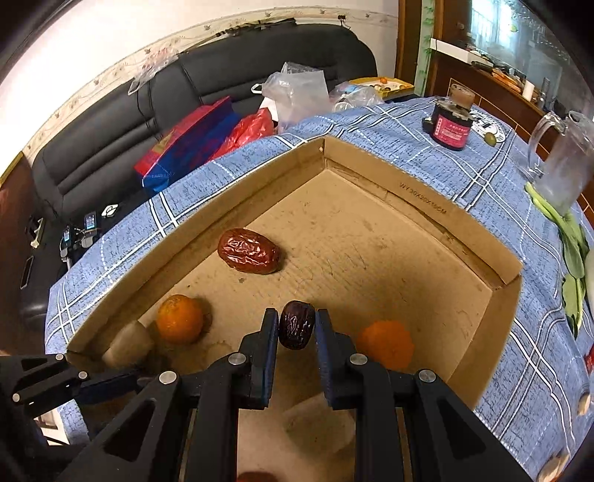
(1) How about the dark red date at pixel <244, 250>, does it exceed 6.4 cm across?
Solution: No
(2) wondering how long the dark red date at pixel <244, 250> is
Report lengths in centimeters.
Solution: 4.4 cm
